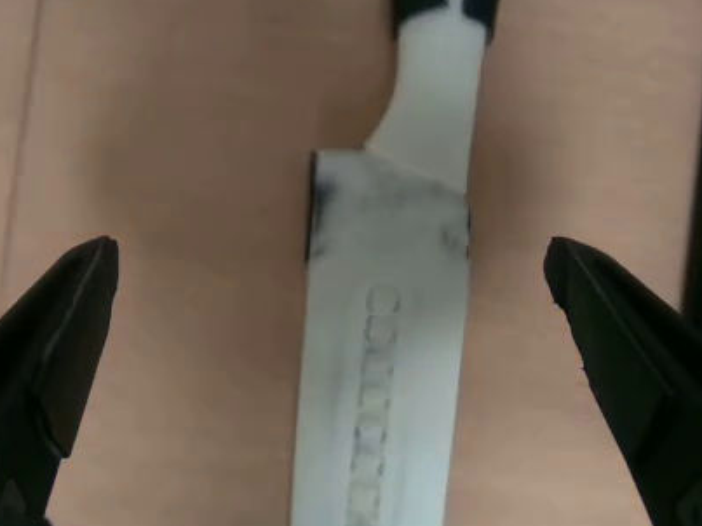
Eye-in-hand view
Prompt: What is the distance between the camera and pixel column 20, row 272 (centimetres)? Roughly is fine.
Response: Around 19 centimetres.

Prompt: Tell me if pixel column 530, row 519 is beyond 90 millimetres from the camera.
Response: yes

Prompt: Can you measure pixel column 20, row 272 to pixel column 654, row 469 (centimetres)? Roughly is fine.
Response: 19 centimetres or so.

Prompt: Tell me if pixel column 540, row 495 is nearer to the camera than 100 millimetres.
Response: no

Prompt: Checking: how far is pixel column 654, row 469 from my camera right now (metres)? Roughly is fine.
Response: Approximately 0.10 metres.

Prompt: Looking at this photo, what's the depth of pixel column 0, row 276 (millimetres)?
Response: Pixel column 0, row 276 sits about 187 millimetres away.

